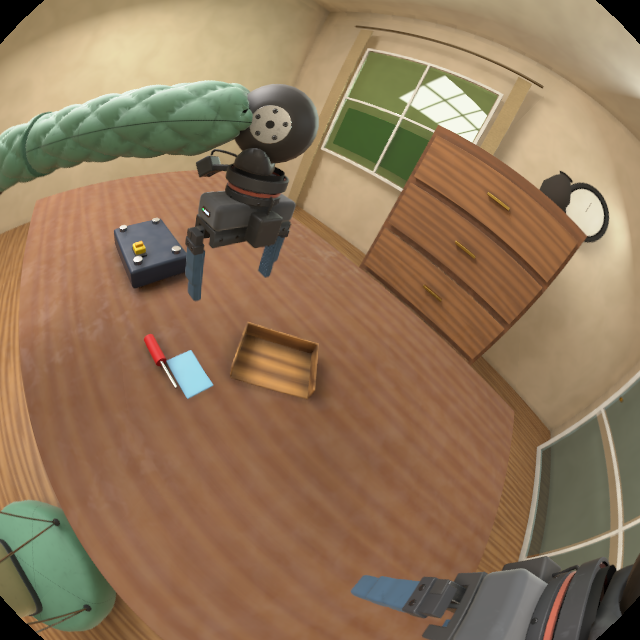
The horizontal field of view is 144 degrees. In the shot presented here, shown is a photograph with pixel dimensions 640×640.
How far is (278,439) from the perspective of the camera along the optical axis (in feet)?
1.26

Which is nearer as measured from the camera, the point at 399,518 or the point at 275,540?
the point at 275,540

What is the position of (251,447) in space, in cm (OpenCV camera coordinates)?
(-10.8, 20.1, 35.8)

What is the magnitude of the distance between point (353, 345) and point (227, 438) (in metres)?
0.36

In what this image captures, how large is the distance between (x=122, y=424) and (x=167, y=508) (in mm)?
146

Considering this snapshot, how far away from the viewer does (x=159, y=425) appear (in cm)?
31.8

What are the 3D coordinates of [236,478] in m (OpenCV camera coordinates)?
(-0.124, 0.236, 0.314)

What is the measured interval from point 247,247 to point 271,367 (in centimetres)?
41.9

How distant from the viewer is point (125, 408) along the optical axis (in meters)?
0.31

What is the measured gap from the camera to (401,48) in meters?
1.47

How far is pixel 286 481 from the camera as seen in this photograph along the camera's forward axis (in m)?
0.34

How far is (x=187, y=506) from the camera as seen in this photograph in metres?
0.26

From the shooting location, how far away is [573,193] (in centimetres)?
112.7

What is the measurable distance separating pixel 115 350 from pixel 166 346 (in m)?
0.10

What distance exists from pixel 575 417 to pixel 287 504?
3268mm

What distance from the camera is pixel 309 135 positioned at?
0.642 feet

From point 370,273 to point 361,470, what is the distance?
1.43 meters

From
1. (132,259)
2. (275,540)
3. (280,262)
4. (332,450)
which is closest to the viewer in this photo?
(275,540)

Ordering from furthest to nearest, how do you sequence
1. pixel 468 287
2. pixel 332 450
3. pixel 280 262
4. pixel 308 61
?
pixel 308 61 → pixel 468 287 → pixel 280 262 → pixel 332 450

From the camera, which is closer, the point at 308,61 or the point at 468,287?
the point at 468,287

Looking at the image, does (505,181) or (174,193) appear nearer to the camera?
(174,193)

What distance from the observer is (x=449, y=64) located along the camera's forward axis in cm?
131.8

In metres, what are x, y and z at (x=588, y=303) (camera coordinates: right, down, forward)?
(2.464, -0.151, 1.395)
